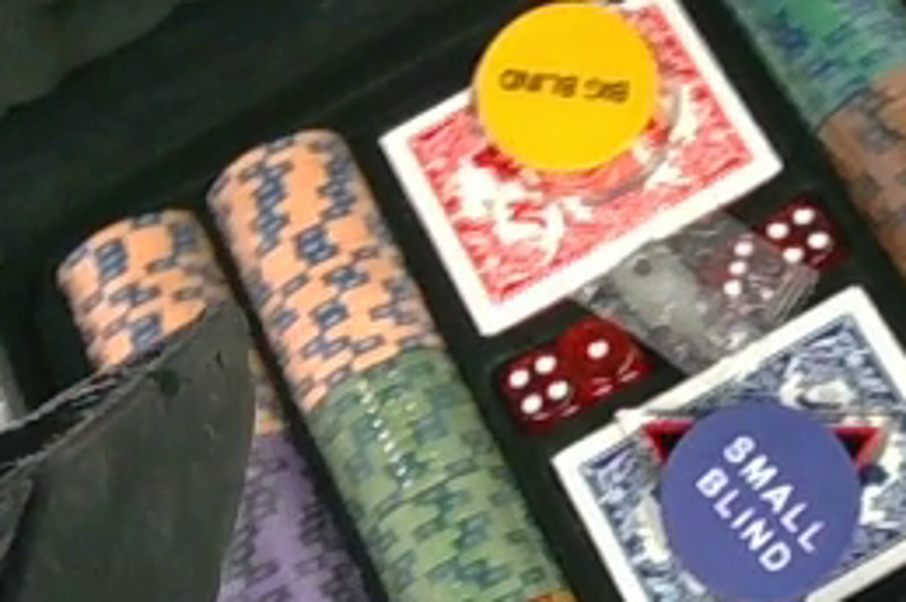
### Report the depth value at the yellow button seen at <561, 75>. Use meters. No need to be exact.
0.37 m.

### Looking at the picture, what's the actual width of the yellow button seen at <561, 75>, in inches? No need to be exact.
2 in.

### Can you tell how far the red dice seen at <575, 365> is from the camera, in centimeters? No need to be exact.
36 cm.

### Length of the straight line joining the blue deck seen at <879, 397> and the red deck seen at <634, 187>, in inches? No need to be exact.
3 in.

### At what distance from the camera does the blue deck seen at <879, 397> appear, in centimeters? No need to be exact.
34 cm.

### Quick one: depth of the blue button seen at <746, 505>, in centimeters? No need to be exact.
32 cm.

